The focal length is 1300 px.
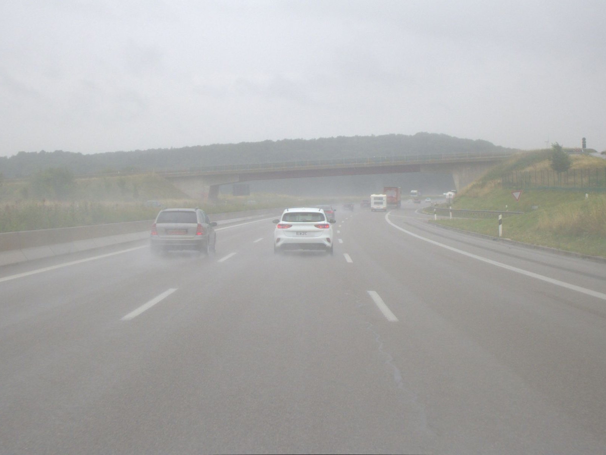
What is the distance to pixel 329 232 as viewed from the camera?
37.4 m

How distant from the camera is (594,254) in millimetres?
38917

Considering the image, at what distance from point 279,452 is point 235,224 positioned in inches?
1104

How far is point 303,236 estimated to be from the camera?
37426 mm

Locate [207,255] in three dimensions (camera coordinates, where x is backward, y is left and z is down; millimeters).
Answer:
(-35933, 2651, 761)

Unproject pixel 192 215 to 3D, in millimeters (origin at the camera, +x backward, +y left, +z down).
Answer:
(-35904, 3064, -323)

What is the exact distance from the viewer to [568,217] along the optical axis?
61.9 meters

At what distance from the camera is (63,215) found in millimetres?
40219

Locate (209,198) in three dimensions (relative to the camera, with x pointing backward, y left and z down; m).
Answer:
(-36.06, 2.59, -0.81)

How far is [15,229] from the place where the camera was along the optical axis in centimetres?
3385

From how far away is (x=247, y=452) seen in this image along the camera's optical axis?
7.99 meters

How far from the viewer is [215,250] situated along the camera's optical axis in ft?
118

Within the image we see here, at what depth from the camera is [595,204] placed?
62.8 meters

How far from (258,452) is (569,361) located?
5.48 meters

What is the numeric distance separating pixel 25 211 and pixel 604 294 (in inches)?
731

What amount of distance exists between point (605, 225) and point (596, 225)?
2004 mm
